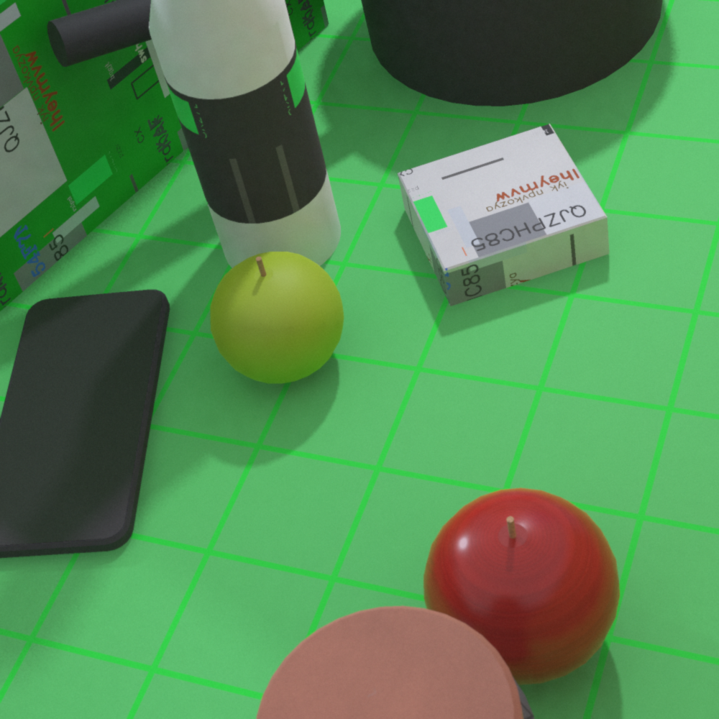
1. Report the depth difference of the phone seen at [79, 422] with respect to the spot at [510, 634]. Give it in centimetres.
About 15.7 cm further away.
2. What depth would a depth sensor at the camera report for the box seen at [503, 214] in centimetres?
It's roughly 68.4 cm from the lens.
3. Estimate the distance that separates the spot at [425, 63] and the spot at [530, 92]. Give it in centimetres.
Just about 5.7 cm.
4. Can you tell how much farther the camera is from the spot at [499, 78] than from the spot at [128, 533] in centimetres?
13.4 cm behind.
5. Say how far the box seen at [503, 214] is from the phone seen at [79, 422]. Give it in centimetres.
Around 21.8 cm.
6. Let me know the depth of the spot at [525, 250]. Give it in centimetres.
67.3 cm, roughly.
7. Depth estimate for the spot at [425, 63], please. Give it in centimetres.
I'd estimate 77.1 cm.
